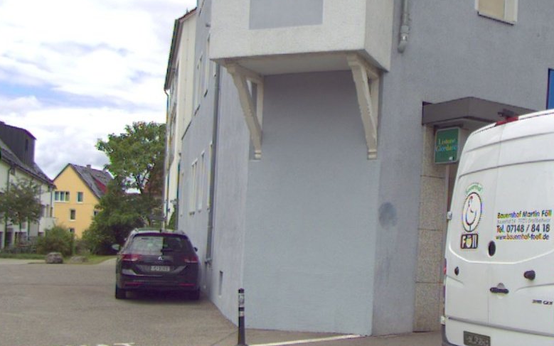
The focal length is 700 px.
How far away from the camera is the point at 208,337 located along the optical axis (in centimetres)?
941

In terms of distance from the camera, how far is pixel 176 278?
556 inches

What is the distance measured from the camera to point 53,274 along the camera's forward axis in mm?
18201

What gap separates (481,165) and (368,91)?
4.30 metres

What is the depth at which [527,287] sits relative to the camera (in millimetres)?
5579

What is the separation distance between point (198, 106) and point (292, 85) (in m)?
9.54

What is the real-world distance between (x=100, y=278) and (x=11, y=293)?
13.6ft

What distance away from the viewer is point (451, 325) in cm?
666

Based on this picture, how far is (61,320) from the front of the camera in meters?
10.7

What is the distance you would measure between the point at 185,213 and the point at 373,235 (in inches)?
518

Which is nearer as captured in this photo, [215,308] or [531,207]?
[531,207]

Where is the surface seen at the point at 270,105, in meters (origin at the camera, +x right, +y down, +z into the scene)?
(-0.11, -1.00, 11.15)

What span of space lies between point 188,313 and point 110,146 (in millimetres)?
43452

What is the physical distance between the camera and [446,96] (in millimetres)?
10564

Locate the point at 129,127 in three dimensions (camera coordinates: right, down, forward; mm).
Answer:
(-11786, -3415, 56503)

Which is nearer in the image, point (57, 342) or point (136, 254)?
point (57, 342)

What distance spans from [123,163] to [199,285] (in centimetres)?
3694

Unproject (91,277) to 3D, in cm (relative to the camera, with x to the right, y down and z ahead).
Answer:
(-480, 261, 1798)

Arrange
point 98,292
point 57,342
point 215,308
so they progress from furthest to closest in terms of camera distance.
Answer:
1. point 98,292
2. point 215,308
3. point 57,342

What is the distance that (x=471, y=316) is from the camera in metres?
6.30

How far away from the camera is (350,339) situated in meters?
9.59

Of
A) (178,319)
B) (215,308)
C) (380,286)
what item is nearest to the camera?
(380,286)
